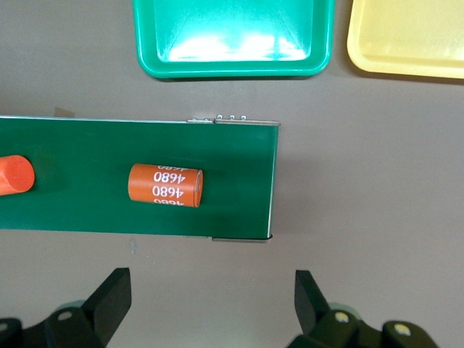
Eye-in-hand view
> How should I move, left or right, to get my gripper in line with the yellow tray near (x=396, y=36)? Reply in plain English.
For alignment with the yellow tray near (x=396, y=36), the direction of travel is right.
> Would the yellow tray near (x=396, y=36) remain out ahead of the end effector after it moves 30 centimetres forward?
Nope.
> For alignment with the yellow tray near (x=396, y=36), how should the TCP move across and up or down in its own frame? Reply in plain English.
The sideways and vertical offset from the gripper's axis to the yellow tray near (x=396, y=36) is 23.1 centimetres to the right and 22.0 centimetres up.
